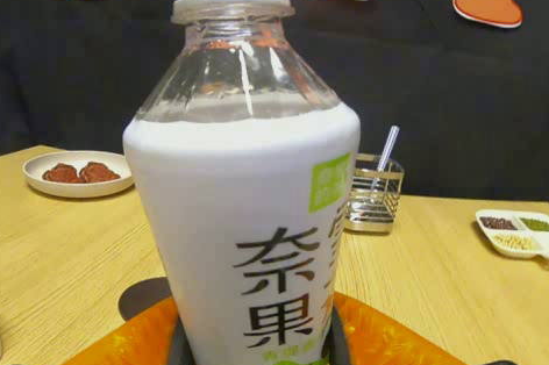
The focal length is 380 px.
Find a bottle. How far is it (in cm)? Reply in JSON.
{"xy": [242, 215], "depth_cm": 7.5}
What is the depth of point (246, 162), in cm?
7.1
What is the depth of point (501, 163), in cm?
60.8
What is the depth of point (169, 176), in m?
0.075
